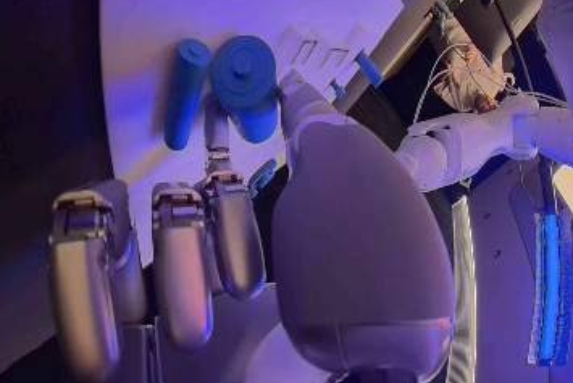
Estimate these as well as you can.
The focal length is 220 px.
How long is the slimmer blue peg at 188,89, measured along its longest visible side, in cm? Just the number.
4.9
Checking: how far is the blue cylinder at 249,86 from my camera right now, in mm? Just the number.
108
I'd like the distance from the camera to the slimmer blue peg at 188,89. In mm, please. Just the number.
87
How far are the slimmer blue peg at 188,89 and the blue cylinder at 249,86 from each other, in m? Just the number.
0.033
